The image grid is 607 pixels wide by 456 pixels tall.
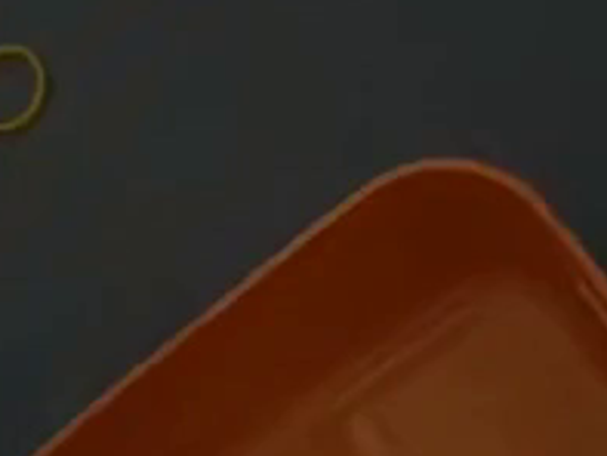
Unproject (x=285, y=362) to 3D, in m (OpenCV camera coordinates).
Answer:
(-0.005, 0.035, 0.254)

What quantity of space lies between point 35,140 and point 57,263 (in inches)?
1.80

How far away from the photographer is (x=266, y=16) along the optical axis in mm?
317

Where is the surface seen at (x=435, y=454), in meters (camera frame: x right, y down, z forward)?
(0.034, 0.059, 0.253)

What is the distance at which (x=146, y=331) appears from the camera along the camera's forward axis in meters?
0.307

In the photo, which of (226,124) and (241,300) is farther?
(226,124)

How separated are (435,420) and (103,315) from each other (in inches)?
4.62

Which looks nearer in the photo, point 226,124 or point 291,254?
point 291,254

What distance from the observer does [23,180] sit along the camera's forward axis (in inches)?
13.56

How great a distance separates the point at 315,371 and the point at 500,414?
50 millimetres

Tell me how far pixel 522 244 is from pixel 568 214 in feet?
0.129

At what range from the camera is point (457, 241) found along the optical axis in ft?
0.772

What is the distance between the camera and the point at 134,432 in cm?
24.7

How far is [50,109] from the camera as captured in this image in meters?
0.347

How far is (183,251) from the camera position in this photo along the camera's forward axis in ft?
1.014

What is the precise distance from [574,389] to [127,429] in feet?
0.364

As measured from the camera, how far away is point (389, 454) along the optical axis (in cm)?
25.8

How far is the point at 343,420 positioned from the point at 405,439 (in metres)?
0.018

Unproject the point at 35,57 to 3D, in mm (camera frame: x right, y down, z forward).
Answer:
(-91, -57, 352)

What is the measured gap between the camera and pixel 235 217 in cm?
30.4
